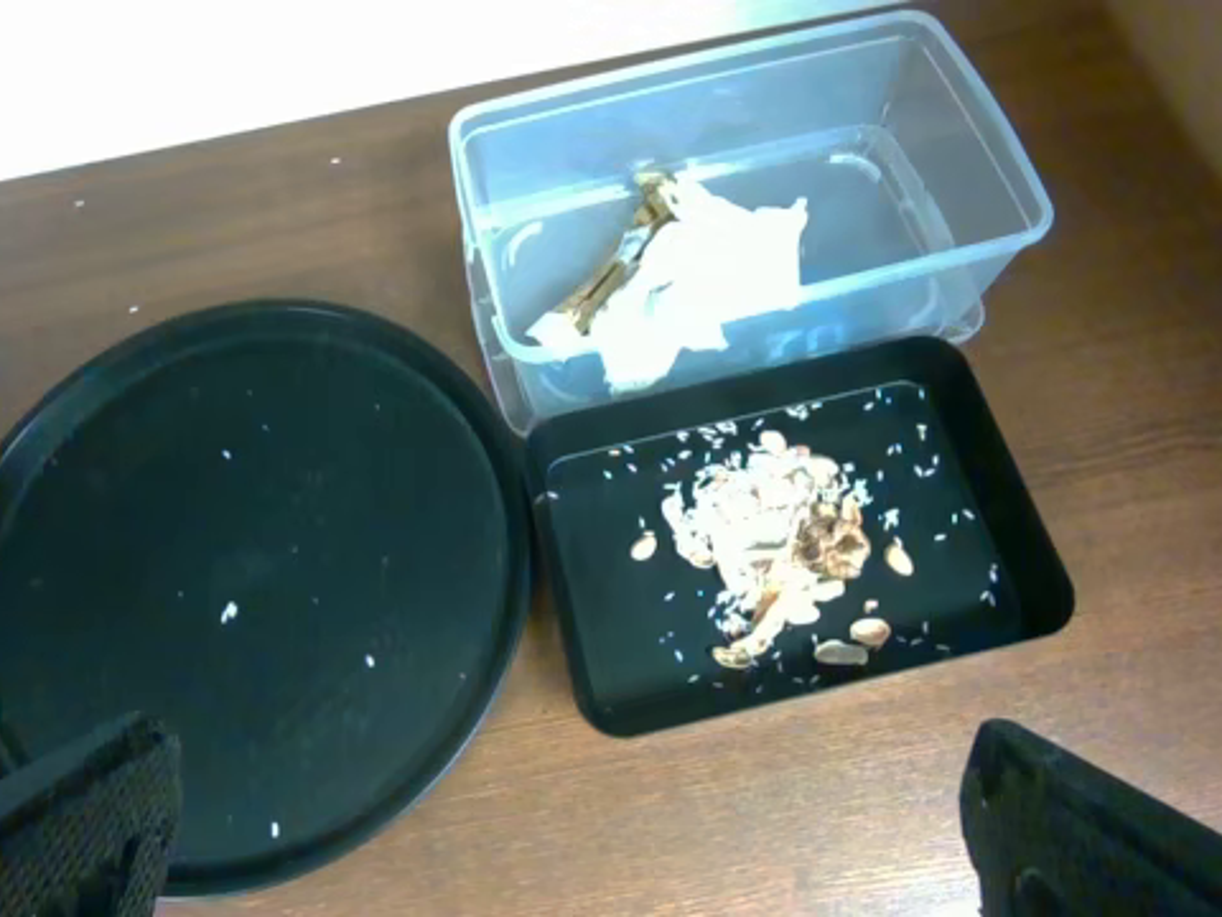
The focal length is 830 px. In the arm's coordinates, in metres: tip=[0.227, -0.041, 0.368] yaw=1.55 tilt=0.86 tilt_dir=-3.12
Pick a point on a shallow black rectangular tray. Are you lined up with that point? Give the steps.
Shallow black rectangular tray: at (983, 597)
Where the gripper would land if lowered straight down: (602, 818)
Offset right in the image ~ 0.220 m
Offset up in the image ~ 0.118 m
Image right, in the arm's axes = (cos(yaw), sin(yaw)) = (cos(1.55), sin(1.55)) = (0.021, 1.000)
Image up, in the arm's axes = (-sin(yaw), cos(yaw)) = (-1.000, 0.021)
Move = offset right * image right + offset up * image up = 0.220 * (0.021, 1.000) + 0.118 * (-1.000, 0.021) = (-0.113, 0.222) m
Target = tip + move = (0.227, -0.041) + (-0.113, 0.222) = (0.114, 0.181) m
Length of the move = sqrt((-0.113)**2 + 0.222**2) = 0.249 m
Lined up (within 0.02 m)? 0.249 >= 0.02, so no
